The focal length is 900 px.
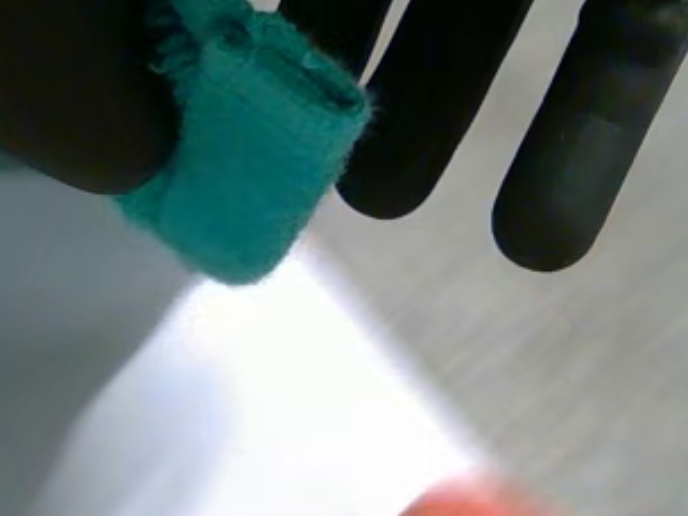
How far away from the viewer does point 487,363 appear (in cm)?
56.5

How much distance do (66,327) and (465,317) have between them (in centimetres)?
28.6

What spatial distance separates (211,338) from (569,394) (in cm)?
24.0

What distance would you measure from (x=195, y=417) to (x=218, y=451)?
0.056 ft

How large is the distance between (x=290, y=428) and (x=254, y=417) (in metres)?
0.030

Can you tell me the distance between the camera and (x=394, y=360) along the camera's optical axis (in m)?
0.576

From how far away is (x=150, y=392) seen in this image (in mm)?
360

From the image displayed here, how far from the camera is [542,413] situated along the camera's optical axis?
56.5cm

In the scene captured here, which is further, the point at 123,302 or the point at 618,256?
the point at 618,256

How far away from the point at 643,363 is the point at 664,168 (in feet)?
0.382

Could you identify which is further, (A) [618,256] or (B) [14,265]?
(A) [618,256]

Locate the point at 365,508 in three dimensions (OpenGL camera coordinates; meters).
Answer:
(0.010, -0.126, -0.455)

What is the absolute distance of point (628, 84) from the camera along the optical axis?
0.423ft

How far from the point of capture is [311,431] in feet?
1.524

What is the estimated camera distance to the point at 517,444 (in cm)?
57.2

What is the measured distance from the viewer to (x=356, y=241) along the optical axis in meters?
0.565

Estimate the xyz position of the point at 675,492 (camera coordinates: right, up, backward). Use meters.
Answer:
(0.201, -0.142, -0.560)

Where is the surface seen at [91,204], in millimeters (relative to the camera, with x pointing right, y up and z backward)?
(-124, 26, -429)

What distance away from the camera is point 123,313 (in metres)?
0.385

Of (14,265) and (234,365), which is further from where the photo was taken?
(234,365)

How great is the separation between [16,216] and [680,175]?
1.205 feet
